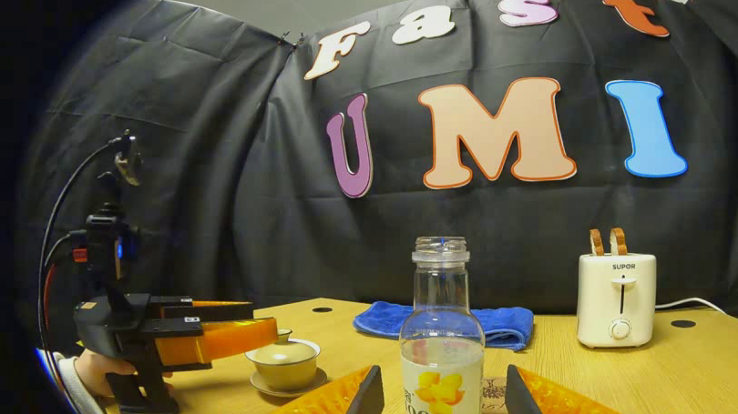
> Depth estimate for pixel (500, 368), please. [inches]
~11.7 in
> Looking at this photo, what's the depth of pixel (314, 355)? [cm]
~28.3 cm
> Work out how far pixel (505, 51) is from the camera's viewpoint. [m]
~0.664 m
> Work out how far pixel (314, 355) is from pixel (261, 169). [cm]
~79.7 cm
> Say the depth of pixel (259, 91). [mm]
~1031 mm
